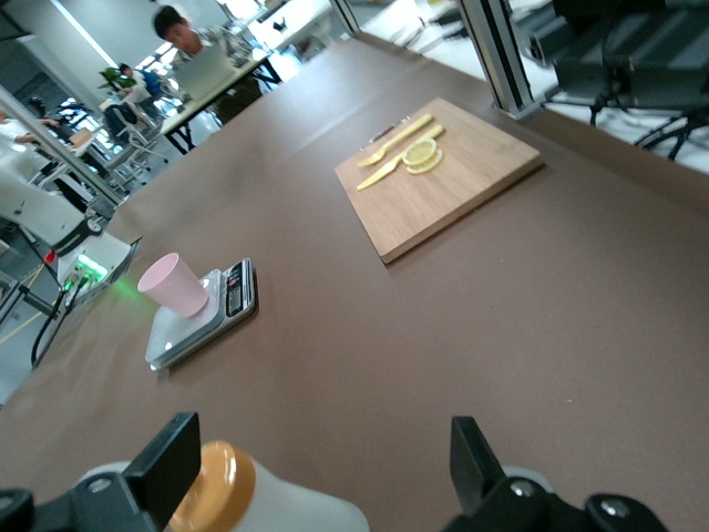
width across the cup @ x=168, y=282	6.5 cm
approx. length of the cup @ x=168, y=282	9.9 cm
